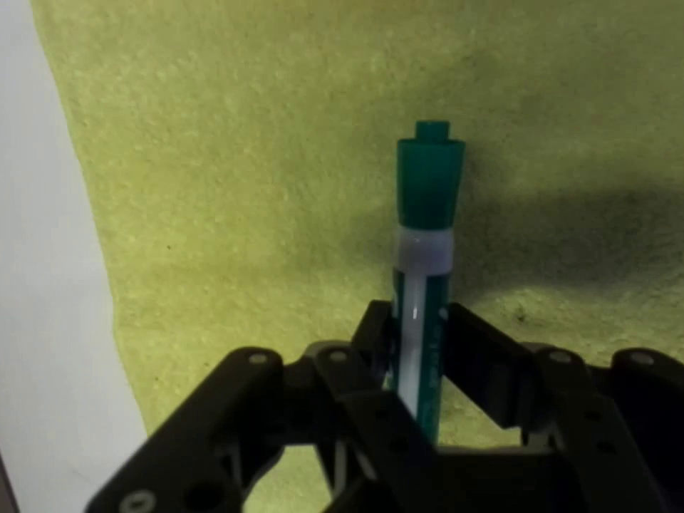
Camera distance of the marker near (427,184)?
145mm
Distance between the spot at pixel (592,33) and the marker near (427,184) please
71mm
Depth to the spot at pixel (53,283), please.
223mm
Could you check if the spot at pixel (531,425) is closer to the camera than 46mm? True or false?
False
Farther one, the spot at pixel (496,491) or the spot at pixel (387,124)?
The spot at pixel (387,124)
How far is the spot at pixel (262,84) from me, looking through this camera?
183mm
